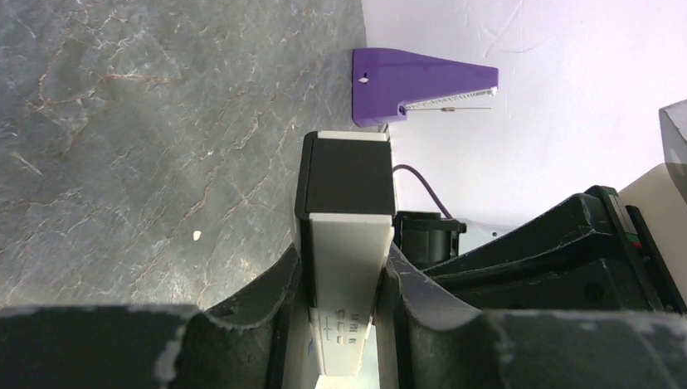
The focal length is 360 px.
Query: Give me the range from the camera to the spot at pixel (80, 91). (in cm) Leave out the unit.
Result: 16.0
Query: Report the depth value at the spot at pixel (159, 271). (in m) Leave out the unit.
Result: 0.205
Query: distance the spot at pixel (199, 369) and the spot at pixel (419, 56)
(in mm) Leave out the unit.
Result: 526
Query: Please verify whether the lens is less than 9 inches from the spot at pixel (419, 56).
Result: nope
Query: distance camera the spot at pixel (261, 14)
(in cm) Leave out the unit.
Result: 29.3
